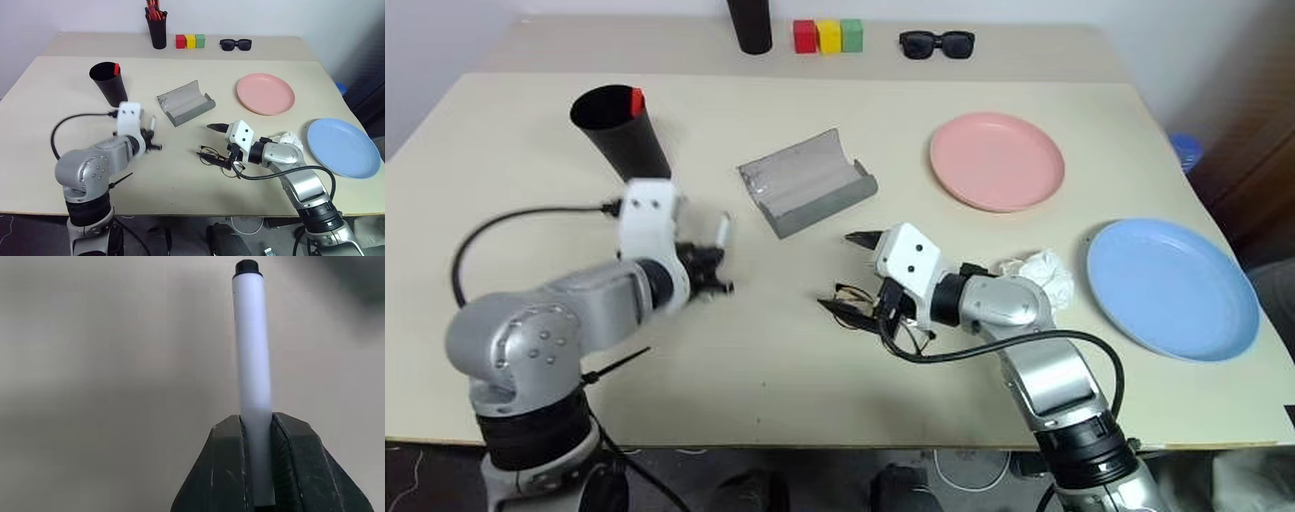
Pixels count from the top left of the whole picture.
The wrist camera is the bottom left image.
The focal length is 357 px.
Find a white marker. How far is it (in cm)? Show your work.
Pixel: (251, 375)
Edge pixels: (247, 260), (262, 505)
Size in the image = sqrt((262 - 247)**2 + (505 - 260)**2) = 245 px
Actual size ~ 6.4 cm
Depth = focal length * actual size / size in the image = 357 * 6.4 / 245 = 9.3 cm
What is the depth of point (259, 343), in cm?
9.3
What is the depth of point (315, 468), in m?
0.068
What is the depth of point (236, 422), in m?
0.089
